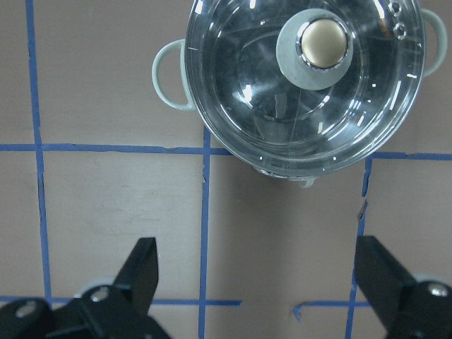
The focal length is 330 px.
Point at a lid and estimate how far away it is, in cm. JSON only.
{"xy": [268, 106], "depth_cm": 43.4}
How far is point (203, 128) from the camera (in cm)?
47.6
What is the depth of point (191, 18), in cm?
32.2
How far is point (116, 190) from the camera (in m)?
0.49
